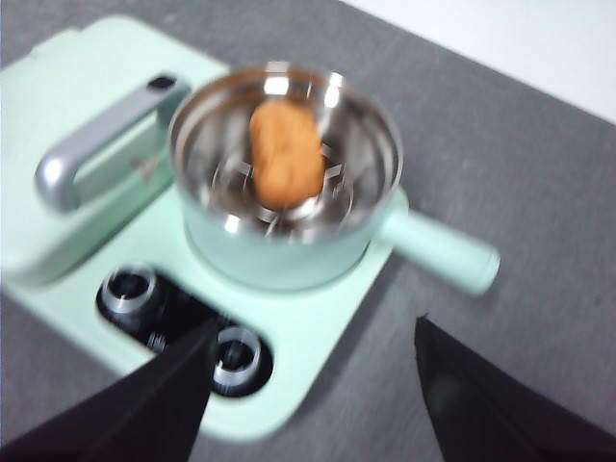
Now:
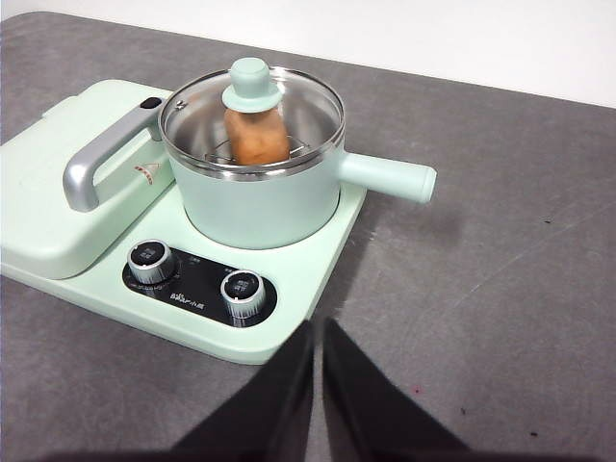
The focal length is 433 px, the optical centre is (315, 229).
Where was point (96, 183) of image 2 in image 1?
[79, 179]
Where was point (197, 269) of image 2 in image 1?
[186, 309]
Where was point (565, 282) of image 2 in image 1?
[600, 385]
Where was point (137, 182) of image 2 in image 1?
[132, 179]
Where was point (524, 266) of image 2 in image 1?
[559, 355]
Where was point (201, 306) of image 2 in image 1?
hidden
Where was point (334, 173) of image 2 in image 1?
[373, 232]
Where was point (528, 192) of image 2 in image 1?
[584, 257]
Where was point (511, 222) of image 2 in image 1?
[557, 294]
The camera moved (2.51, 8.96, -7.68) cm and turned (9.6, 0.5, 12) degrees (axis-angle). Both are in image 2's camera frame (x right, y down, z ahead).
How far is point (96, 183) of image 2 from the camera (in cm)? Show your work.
Match in image 1: (79, 179)
Lens distortion: small
Without the rotation = (79, 179) rotated by (-9.6, -0.5, -12) degrees = (75, 302)
Parallax in y = 302 − 183 = 119 px
Pixels from centre = 302 − 229 = 73 px
Depth = (focal length × move down − pixels from centre × move ahead) ÷ parallax = (433 × 8.96 − 73 × (-7.68)) ÷ 119 = (3879.68 − (-560.64)) ÷ 119 = 4440.32 ÷ 119 = 37.3 cm
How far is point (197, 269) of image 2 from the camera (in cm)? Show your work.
Match in image 1: (186, 309)
Lens distortion: small
Without the rotation = (186, 309) rotated by (-9.6, -0.5, -12) degrees = (203, 414)
Parallax in y = 414 − 269 = 145 px
Pixels from centre = 414 − 229 = 185 px
Depth = (focal length × move down − pixels from centre × move ahead) ÷ parallax = (433 × 8.96 − 185 × (-7.68)) ÷ 145 = (3879.68 − (-1420.8)) ÷ 145 = 5300.48 ÷ 145 = 36.6 cm
